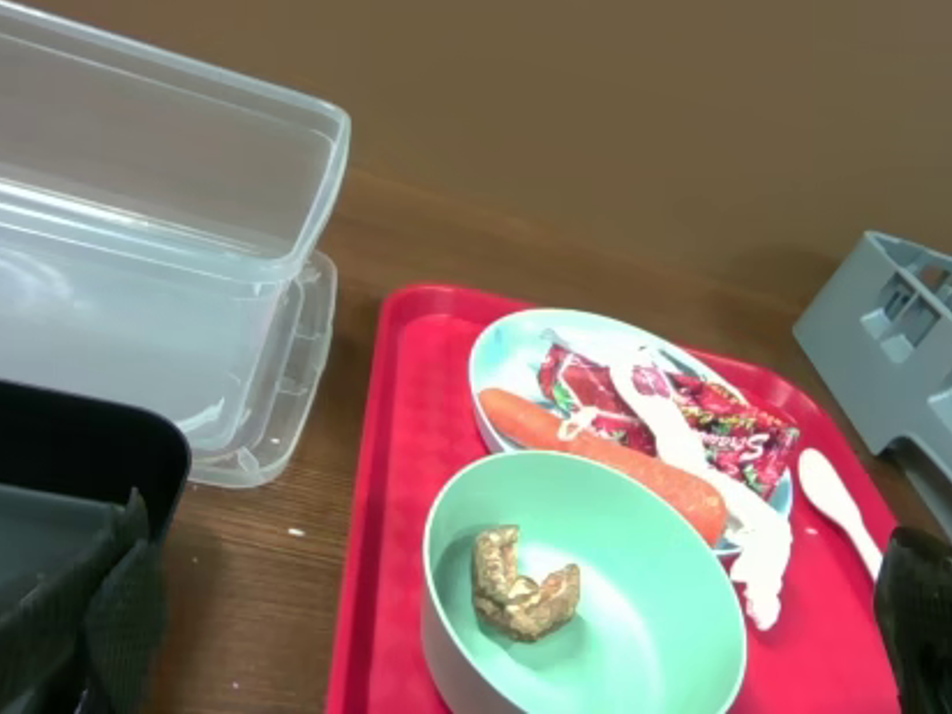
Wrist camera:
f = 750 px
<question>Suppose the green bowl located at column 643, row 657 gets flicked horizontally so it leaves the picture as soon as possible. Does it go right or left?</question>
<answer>Right.</answer>
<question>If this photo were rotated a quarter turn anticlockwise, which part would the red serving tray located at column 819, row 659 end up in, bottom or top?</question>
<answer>Top.</answer>
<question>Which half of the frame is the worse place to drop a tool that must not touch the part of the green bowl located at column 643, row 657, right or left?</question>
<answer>Right.</answer>
